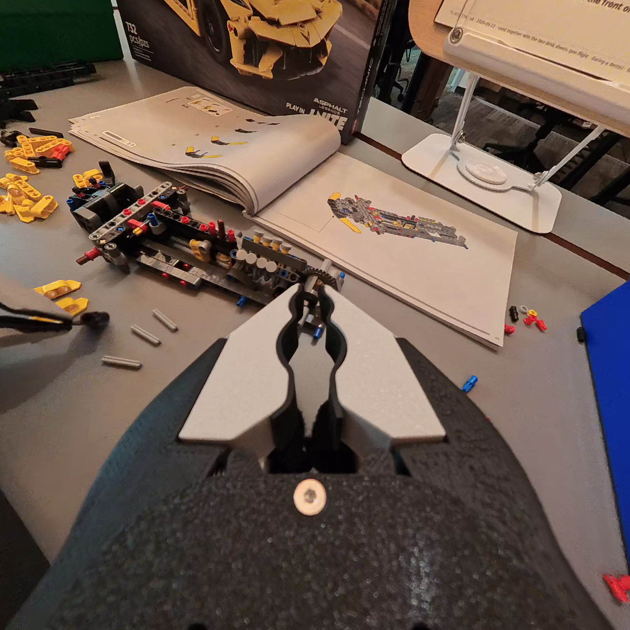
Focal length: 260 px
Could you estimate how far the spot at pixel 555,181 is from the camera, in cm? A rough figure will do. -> 164 centimeters
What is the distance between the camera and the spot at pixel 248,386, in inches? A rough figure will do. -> 3 inches
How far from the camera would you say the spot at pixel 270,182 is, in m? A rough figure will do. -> 0.27 meters
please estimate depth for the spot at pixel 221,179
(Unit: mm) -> 250 millimeters
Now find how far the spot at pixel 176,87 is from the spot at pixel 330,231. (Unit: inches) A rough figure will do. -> 15 inches
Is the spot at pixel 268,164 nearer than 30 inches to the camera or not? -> yes
